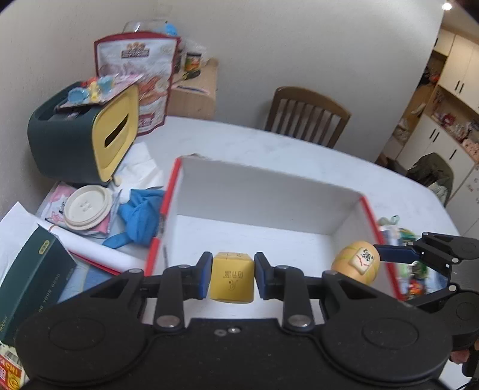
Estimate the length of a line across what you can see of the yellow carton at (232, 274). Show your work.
Real span ≈ 3.6 cm
Opposite edges: (231, 303), (234, 252)
Span in the image = √((234 - 231)² + (303 - 252)²) = 51 px
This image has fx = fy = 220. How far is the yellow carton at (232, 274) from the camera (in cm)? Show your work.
Distance from the camera = focal length × real span / span in the image = 220 × 3.6 / 51 = 15.5 cm
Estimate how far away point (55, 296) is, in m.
0.190
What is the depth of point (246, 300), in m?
0.141
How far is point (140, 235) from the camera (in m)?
0.273
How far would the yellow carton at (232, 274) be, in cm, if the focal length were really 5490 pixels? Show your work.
Distance from the camera = focal length × real span / span in the image = 5490 × 3.6 / 51 = 387.5 cm
